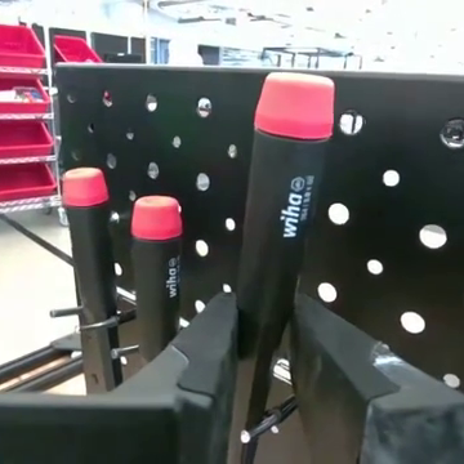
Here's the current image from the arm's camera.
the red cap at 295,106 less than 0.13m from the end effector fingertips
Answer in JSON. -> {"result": true}
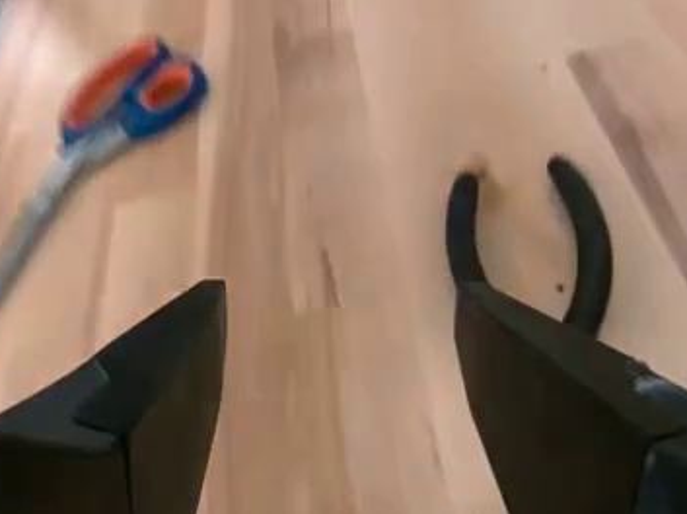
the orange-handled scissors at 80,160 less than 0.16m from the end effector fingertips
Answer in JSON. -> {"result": false}
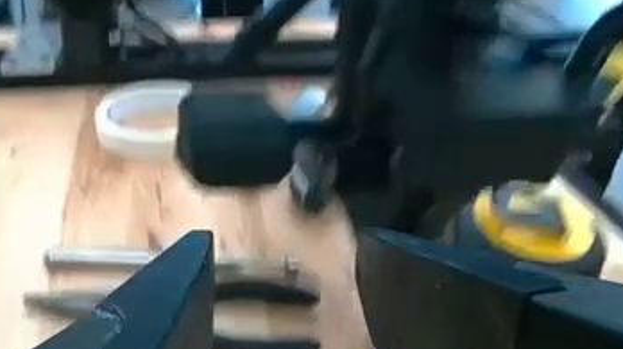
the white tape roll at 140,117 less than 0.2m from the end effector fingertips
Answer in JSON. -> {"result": false}
